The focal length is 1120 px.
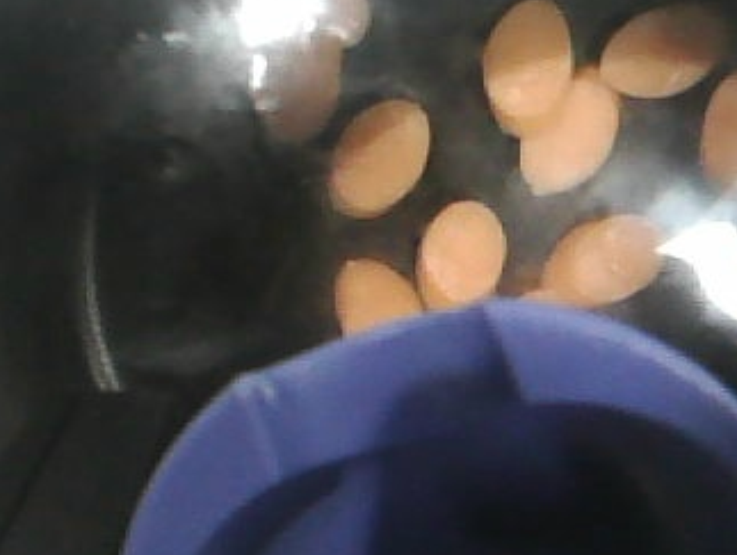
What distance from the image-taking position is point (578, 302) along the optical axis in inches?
7.17

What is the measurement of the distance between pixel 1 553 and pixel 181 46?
9.2 cm

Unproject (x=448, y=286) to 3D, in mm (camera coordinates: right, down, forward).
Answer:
(14, 2, 191)

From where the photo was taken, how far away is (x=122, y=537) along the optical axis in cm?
8.8

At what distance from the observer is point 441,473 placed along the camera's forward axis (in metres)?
0.086

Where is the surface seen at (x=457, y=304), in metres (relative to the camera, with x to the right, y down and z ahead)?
(0.015, 0.005, 0.192)

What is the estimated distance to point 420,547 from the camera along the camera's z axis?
0.088 meters

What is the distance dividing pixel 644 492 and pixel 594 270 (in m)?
0.096

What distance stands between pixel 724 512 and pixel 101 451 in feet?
0.166

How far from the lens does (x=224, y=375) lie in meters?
0.194

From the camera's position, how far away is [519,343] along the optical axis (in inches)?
3.18

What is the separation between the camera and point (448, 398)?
8.3cm

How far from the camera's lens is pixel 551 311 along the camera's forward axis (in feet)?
0.267

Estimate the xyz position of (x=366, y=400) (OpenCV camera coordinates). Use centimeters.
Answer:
(0.0, 0.9, 8.3)

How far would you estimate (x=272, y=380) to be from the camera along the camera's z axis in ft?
0.271
